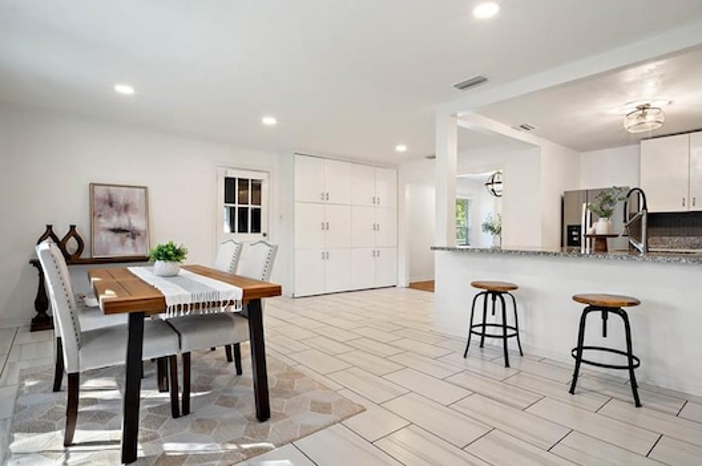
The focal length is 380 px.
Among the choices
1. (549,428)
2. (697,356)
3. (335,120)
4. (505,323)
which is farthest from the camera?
(335,120)

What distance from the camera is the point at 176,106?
4.14 m

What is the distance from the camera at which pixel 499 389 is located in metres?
2.54

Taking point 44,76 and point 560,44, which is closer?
point 560,44

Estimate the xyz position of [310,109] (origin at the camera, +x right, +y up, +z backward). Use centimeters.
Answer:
(-43, 133, -415)

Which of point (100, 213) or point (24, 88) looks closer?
point (24, 88)

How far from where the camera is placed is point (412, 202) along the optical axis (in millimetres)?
8497

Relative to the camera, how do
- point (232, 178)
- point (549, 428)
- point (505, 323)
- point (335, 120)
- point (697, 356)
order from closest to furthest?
point (549, 428), point (697, 356), point (505, 323), point (335, 120), point (232, 178)

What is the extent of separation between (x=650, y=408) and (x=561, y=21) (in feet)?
7.98

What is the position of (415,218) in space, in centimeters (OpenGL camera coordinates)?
(145, 32, -852)

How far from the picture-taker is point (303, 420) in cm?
215

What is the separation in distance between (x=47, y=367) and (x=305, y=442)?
7.77 feet

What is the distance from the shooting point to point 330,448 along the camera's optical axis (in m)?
1.88

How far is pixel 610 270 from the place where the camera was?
2812 mm

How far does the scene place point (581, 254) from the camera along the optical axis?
2857 millimetres

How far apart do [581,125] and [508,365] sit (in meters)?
3.21

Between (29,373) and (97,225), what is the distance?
87.5 inches

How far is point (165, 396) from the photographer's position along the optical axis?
98.0 inches

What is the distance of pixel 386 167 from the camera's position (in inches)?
286

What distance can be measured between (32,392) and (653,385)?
414 centimetres

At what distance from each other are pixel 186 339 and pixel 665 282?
122 inches

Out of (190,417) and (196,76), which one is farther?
(196,76)

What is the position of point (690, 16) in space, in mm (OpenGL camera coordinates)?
(2081, 1325, -2289)
